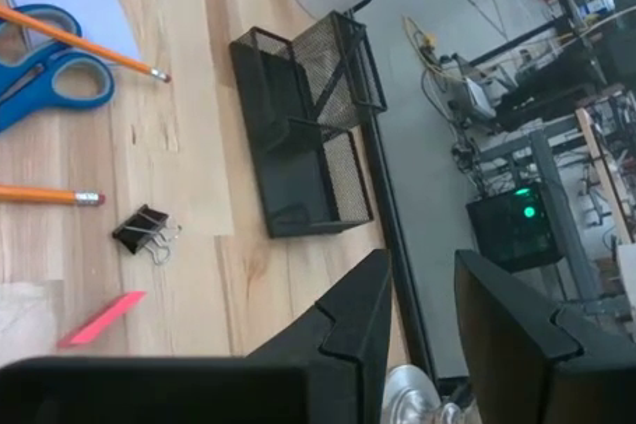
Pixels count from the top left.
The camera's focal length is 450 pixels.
What is the lateral distance, with direction, from the gripper tips to the pencil at (7,11)? A rough figure will do. Left by 24 cm
How far are the pincers' tips from the binder clip at (144,228)? A rough figure will do. 27 cm
How much further along its pointing direction must the tool tip go to reach the level of the pencil at (7,11)? A rough figure will do. 20 cm
The pencil at (7,11) relative to the end effector axis, up/down, as seen from the wrist camera? A rough figure will do. Up by 6 cm
